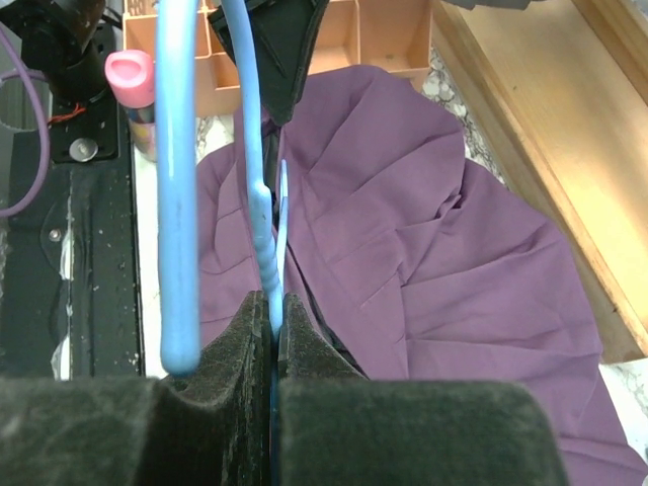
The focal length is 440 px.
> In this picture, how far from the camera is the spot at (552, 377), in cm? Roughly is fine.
40 centimetres
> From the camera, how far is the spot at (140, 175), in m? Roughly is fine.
0.46 metres
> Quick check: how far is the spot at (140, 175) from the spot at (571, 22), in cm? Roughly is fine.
59 centimetres
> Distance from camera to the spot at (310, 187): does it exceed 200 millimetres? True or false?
true
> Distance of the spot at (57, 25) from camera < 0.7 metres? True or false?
true
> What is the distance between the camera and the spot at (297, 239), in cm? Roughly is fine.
34 centimetres
